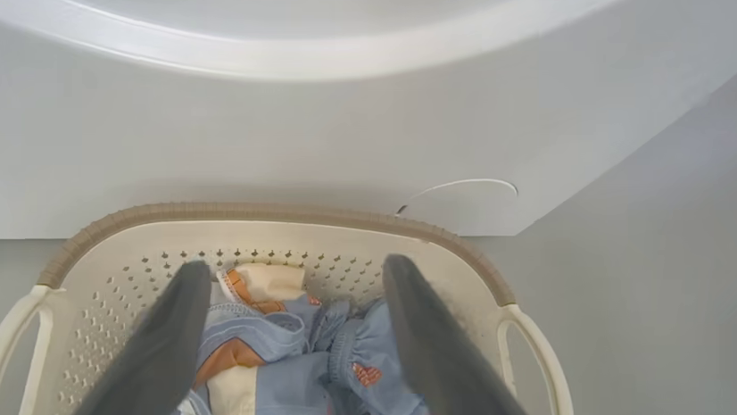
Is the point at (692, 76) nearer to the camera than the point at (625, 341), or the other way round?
The point at (692, 76).
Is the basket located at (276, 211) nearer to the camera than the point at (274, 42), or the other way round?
The point at (274, 42).
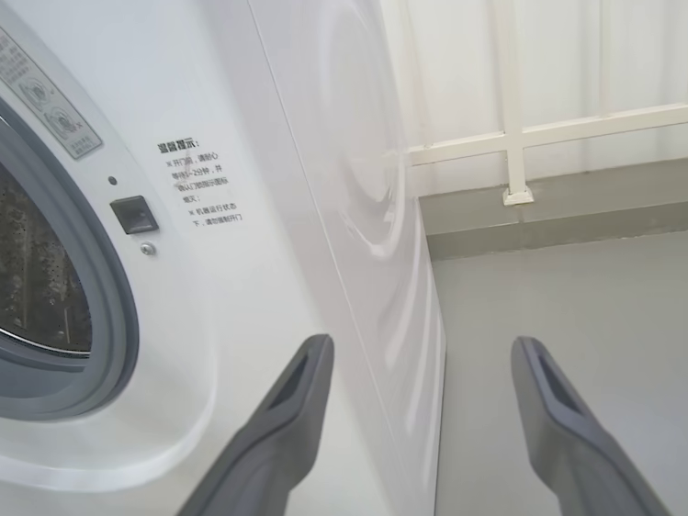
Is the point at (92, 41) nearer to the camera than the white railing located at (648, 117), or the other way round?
The point at (92, 41).
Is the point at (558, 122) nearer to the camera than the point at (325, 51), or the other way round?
The point at (325, 51).
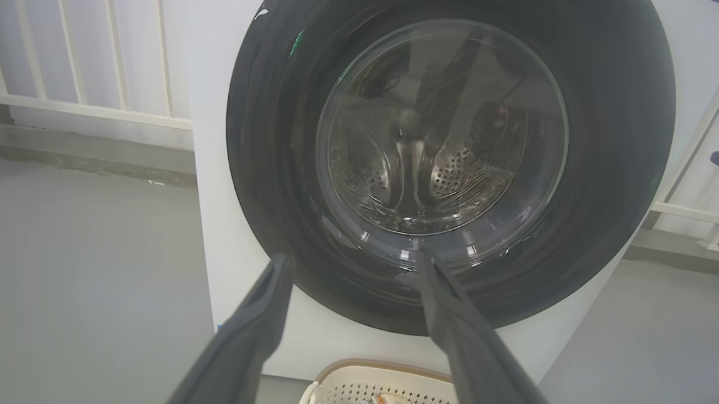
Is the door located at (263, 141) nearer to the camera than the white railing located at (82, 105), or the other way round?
The door.
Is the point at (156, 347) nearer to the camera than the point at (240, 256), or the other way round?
The point at (240, 256).
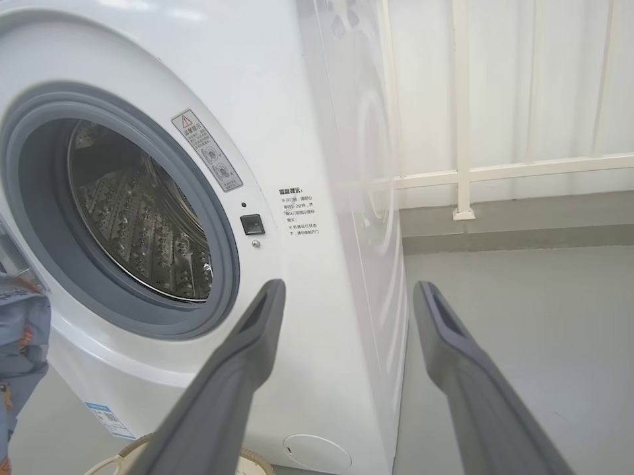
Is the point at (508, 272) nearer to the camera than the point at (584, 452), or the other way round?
The point at (584, 452).
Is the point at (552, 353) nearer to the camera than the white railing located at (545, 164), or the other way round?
The point at (552, 353).
